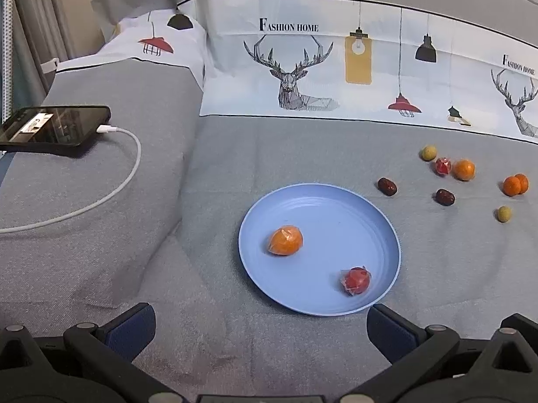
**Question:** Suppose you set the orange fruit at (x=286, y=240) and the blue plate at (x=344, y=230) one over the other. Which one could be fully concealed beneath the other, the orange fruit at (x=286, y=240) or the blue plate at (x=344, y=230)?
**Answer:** The orange fruit

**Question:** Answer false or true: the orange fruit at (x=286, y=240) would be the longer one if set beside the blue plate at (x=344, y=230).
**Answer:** False

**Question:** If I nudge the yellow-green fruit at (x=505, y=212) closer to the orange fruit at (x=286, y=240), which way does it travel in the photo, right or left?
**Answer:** Left

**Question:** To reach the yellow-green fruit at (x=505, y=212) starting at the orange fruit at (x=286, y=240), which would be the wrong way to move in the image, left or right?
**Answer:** Left

